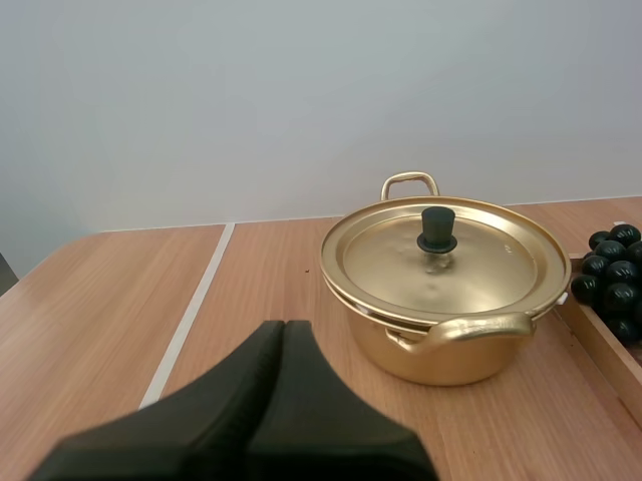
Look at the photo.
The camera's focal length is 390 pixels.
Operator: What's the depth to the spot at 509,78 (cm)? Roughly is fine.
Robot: ~41cm
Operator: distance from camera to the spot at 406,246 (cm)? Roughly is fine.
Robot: ~29cm
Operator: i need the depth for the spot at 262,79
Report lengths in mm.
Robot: ~419mm
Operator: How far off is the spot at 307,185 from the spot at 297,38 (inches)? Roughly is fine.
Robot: ~6in
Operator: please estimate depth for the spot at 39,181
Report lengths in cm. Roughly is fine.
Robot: ~49cm
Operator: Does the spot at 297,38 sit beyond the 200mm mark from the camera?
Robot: yes
